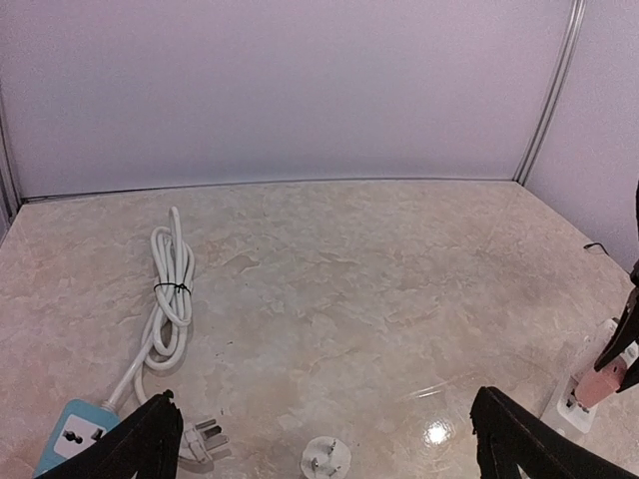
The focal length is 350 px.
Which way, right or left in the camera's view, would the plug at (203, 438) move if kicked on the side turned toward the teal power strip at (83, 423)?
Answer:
Right
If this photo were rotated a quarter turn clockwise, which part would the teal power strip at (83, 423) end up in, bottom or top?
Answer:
Top
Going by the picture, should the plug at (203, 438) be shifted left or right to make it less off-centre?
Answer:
Right
